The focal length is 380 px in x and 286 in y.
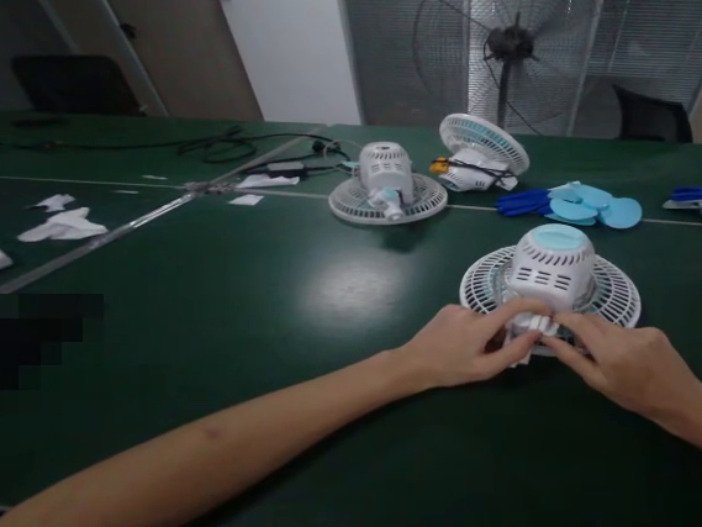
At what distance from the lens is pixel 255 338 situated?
2.851 ft

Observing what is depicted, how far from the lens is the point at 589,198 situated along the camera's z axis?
622 mm

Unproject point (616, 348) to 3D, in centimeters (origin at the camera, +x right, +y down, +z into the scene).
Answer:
(22.0, 9.9, 28.7)

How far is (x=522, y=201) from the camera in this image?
66.0cm

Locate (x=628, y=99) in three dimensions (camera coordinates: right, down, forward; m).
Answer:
(1.109, -0.893, 1.242)

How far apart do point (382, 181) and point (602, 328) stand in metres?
0.45

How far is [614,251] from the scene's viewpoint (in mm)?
526

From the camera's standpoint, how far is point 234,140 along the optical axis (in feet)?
3.96

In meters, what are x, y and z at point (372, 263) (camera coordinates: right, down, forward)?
(0.042, 0.001, 0.725)

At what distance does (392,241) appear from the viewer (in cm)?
65.4

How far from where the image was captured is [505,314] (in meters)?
0.33

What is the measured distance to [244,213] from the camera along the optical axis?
824mm

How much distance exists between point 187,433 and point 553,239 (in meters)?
0.36

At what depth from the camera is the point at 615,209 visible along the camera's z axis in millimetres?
585
